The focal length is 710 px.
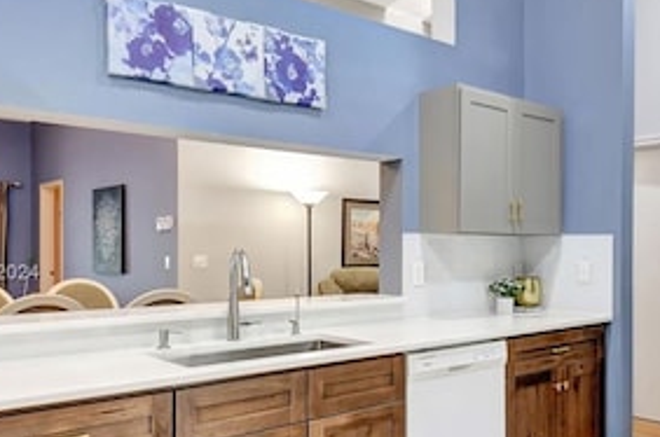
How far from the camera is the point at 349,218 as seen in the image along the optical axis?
24.0 ft

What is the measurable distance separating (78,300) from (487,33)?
2.62 meters

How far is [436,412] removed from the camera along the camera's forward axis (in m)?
2.97

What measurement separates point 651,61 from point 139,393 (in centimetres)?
410

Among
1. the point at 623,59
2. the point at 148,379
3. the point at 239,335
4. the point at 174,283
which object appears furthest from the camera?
the point at 174,283

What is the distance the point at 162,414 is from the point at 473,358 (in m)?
1.39

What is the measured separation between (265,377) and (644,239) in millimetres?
3425

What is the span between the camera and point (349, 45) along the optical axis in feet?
11.9

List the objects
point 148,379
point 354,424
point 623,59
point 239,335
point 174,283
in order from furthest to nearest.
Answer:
point 174,283 > point 623,59 > point 239,335 > point 354,424 > point 148,379

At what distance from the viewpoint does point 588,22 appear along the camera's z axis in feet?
13.3

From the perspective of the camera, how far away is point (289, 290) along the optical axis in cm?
689

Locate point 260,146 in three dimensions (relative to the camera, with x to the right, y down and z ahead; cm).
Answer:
(-28, -32, 343)

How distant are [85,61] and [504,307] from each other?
2363 mm

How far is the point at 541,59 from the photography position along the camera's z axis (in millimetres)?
4295

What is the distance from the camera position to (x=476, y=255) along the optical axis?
4084 millimetres

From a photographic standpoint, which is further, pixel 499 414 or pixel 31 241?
pixel 31 241

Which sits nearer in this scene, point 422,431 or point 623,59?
point 422,431

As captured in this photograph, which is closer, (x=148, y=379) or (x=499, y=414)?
(x=148, y=379)

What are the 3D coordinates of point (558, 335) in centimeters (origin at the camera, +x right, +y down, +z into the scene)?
(118, 61, 353)

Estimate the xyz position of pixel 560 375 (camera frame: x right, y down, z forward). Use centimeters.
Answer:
(120, 82, 352)

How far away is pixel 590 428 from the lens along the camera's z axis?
12.1ft

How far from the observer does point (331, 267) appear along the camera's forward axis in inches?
288

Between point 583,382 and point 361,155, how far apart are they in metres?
1.70
